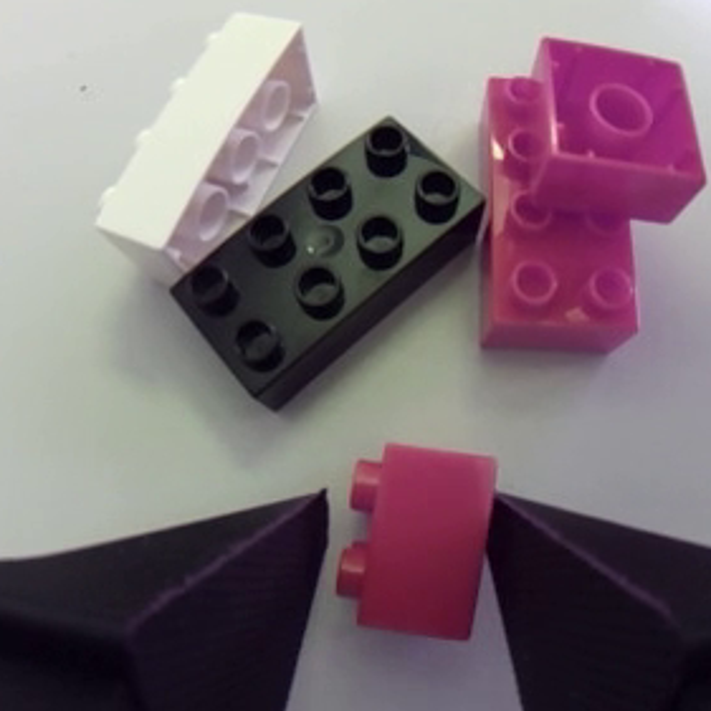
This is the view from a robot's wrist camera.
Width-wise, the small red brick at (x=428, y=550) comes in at 1.9 centimetres.
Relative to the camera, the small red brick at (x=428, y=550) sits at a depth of 8.8 centimetres.
